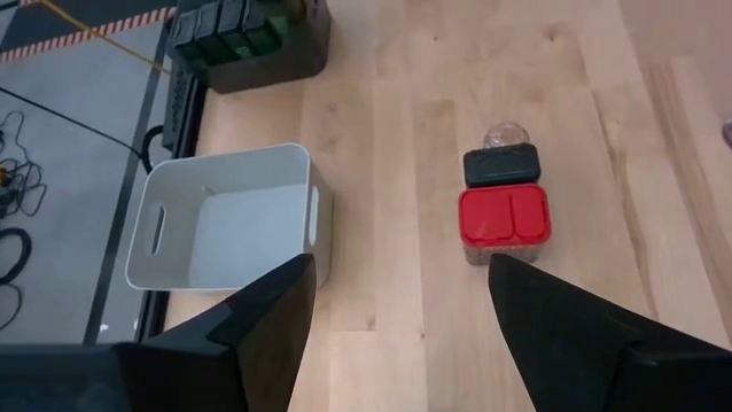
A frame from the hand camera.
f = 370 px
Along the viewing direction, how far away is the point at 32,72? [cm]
237.0
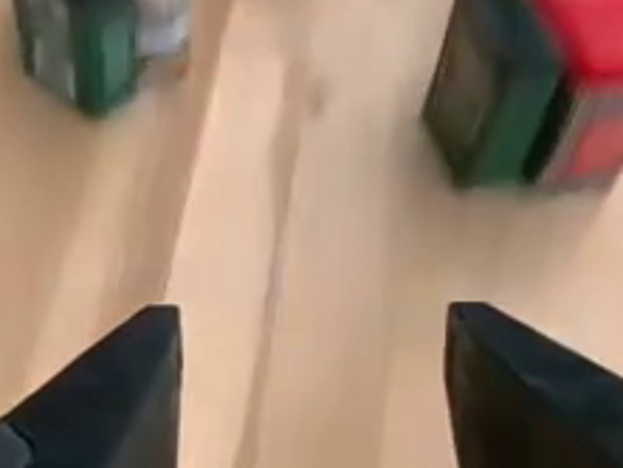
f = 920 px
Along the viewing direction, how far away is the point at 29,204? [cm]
40.7
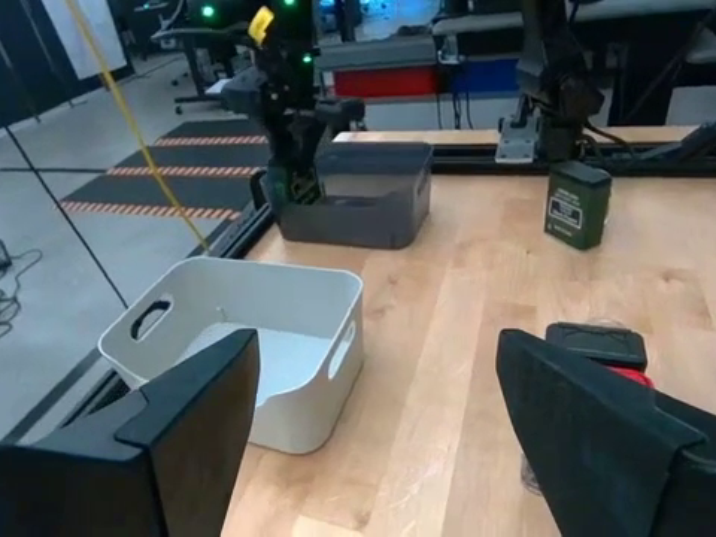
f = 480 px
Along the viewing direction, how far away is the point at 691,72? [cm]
84.9
